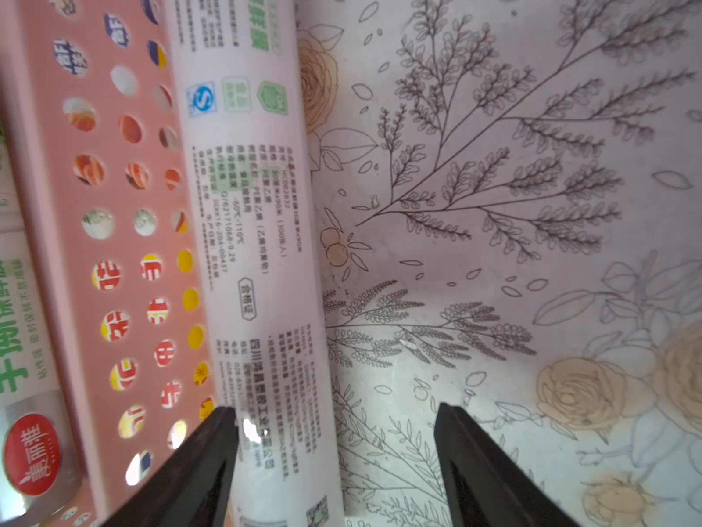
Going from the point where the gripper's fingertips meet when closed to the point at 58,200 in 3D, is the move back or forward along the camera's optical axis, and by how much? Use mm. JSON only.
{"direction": "back", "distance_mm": 25}

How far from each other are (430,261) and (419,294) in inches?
0.55

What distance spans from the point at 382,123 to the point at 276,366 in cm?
9.9

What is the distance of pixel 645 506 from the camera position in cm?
11.3

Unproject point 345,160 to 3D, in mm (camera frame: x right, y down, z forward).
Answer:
(-3, -42, 130)

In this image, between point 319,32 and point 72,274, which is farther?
point 319,32

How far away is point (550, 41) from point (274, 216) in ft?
0.36

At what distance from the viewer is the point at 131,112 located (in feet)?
0.30

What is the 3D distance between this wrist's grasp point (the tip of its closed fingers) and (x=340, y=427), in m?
0.06

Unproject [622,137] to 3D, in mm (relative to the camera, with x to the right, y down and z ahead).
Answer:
(88, -38, 101)

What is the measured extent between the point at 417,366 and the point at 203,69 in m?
0.13

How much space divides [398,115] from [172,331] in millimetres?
117

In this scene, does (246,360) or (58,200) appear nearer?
(58,200)

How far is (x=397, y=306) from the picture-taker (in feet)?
0.43

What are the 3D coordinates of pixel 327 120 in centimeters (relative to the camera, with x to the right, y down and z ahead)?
(-1.1, -5.9, 13.0)

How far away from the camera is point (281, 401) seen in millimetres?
106

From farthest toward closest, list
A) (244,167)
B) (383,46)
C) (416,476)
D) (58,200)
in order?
(416,476), (383,46), (244,167), (58,200)

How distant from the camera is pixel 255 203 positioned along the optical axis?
3.87 inches

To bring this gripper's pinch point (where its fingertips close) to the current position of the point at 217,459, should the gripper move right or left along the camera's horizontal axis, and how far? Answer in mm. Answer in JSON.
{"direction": "left", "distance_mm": 30}

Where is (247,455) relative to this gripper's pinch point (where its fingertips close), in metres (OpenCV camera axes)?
(-0.033, 0.016, 0.011)

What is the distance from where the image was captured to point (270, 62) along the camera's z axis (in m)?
0.10

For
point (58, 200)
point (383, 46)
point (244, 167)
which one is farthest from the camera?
point (383, 46)

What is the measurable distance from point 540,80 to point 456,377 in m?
0.11

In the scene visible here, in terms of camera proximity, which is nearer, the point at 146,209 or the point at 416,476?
the point at 146,209

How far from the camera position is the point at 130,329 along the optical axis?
0.09 m

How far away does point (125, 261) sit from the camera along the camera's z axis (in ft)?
0.29

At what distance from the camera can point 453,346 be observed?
0.13m
